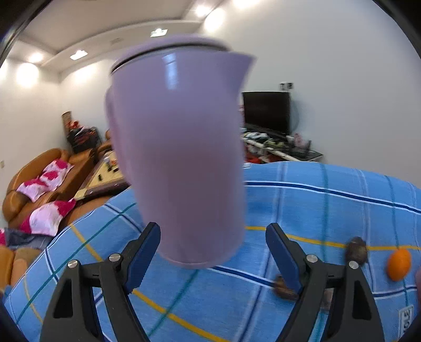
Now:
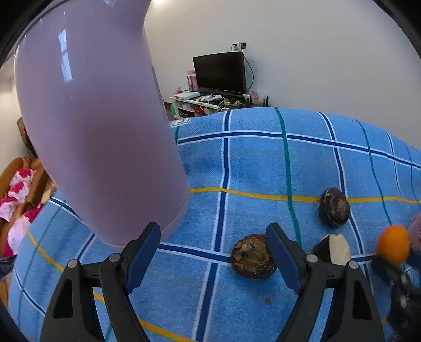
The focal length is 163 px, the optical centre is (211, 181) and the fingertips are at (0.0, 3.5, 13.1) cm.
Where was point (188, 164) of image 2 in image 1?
[246, 204]
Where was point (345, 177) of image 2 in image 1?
[370, 229]
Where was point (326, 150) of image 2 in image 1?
[356, 205]
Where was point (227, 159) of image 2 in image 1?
[279, 205]
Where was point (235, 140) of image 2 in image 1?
[286, 190]
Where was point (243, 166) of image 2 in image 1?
[290, 212]
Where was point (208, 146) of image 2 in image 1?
[264, 192]
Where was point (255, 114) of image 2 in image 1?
[304, 168]
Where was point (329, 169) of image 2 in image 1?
[357, 221]
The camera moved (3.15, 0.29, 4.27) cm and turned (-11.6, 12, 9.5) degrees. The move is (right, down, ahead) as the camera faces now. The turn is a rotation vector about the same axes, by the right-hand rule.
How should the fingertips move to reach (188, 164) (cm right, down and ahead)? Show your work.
In image 1: (246, 204)
Lens distortion: small
Without the rotation = (246, 204) rotated by (11.6, -12, -9.5) degrees = (212, 168)
Parallax in x = 212 - 188 = 24 px
Pixels from centre = 212 - 211 = 1 px
Depth = (focal length × move right - pixels from centre × move ahead) / parallax = (163 × 3.15 - 1 × 4.27) / 24 = (513.45 - 4.27) / 24 = 509.18 / 24 = 21.2 cm
Right of the camera ≈ -3.2 cm
Down from the camera ≈ -2.2 cm
From the fingertips = (right, down, depth) - fingertips = (-3.2, -2.2, 21.2) - (0.0, 3.5, 13.1) = (-3.2, -5.7, 8.1) cm
Would the fingertips close on that exact spot? no
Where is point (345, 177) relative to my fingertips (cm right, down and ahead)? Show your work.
In image 1: (370, 229)
Lens distortion: too large to triangulate
Depth by eye ≈ 14.9 cm
Right of the camera ≈ 16.5 cm
Down from the camera ≈ -0.4 cm
From the fingertips = (right, down, depth) - fingertips = (16.5, -0.4, 14.9) - (0.0, 3.5, 13.1) = (16.5, -3.9, 1.8) cm
Would the fingertips close on that exact spot? no
